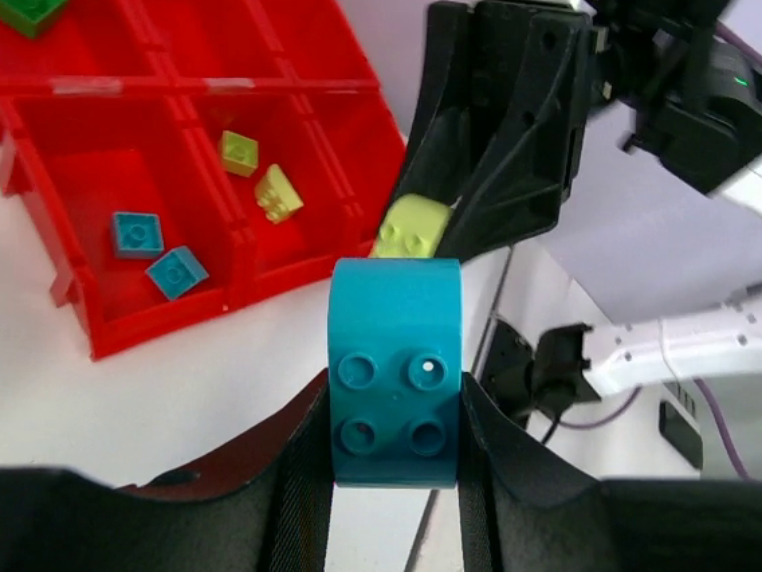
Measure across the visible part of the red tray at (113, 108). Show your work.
Real span ≈ 35.0 cm
Edge pixels: (22, 196), (372, 72)
Apparent span = sqrt((372 - 22)^2 + (196 - 72)^2) = 371 px
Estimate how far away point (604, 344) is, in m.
0.537
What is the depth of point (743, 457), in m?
1.220
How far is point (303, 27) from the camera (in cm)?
58.7
